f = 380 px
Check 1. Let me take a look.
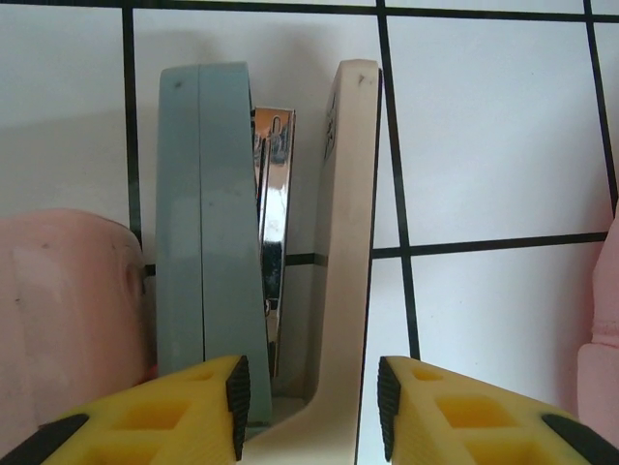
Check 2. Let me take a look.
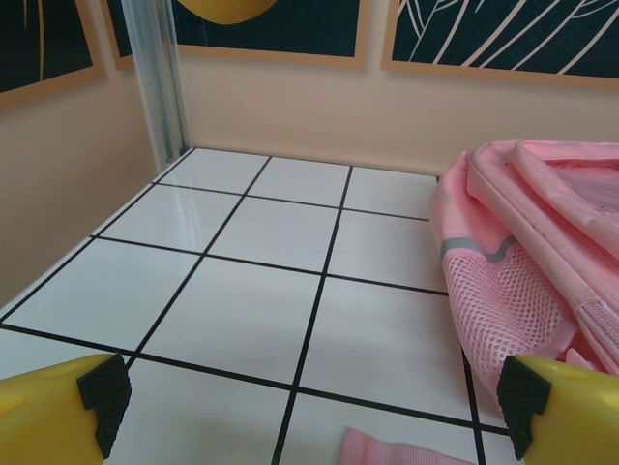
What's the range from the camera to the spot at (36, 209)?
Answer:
31.4 cm
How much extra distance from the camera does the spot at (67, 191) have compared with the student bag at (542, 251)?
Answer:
14.5 cm
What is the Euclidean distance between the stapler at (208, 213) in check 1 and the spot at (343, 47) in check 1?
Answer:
9.5 cm
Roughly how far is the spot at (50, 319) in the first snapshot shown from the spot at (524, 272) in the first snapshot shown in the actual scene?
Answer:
16.3 cm
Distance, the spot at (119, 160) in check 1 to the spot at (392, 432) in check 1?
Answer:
12.3 cm
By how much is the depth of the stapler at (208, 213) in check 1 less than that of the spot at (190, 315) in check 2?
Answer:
15.5 cm
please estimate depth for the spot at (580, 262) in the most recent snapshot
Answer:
18.3 cm
